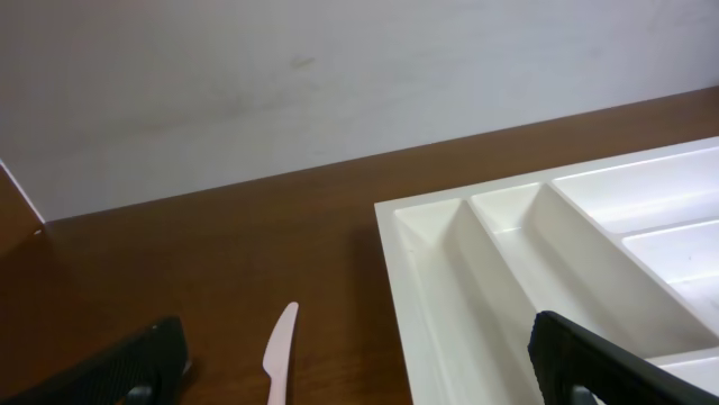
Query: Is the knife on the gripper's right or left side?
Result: left
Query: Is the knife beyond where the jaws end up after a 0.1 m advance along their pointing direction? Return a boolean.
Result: true
